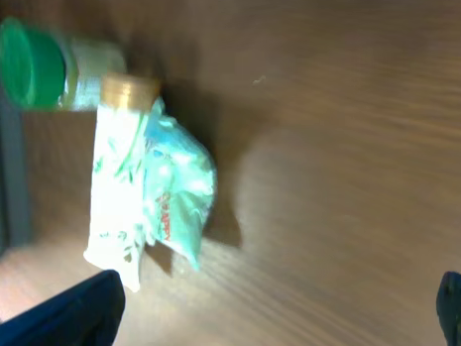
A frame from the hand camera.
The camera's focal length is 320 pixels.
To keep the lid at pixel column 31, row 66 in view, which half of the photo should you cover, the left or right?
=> Right
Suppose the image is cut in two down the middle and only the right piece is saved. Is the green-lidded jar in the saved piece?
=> No
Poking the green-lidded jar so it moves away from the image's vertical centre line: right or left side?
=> Right
